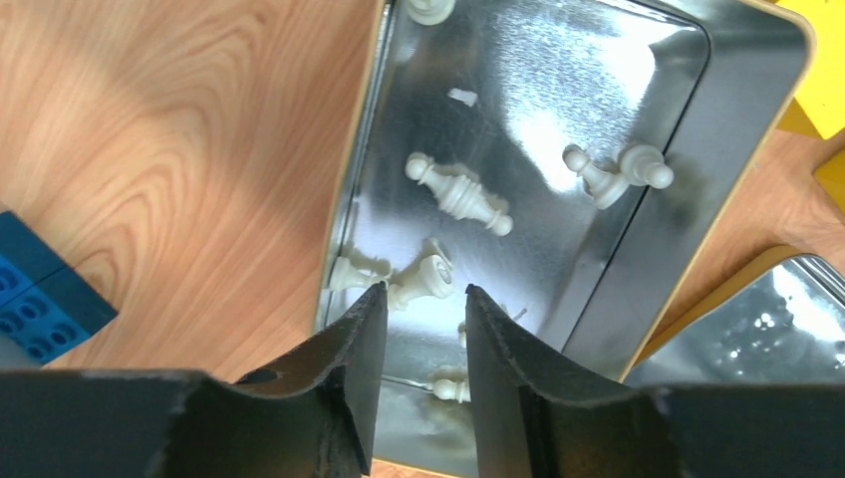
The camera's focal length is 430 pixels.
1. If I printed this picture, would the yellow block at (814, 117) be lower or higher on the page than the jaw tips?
Higher.
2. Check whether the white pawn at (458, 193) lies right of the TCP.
Yes.
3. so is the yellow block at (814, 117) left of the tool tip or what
No.
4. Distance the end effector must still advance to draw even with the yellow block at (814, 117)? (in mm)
41mm.
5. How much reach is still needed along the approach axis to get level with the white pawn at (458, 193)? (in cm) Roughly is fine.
4cm.
